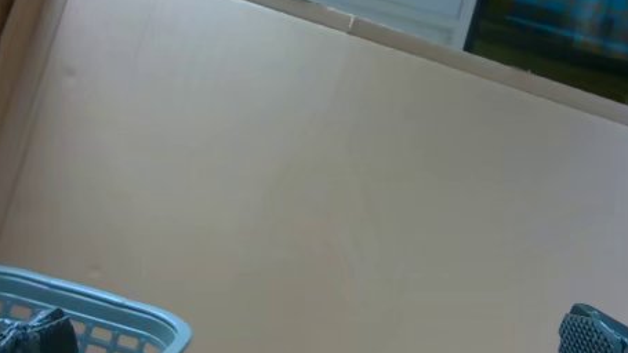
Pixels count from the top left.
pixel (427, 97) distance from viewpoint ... 0.760 meters
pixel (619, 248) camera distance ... 0.743 meters
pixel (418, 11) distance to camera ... 2.419 meters
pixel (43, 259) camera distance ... 0.772 meters
